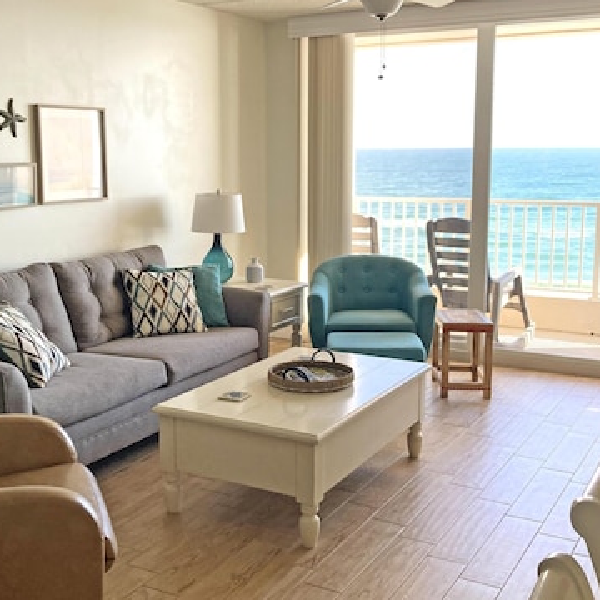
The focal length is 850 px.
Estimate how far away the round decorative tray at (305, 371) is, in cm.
357.0
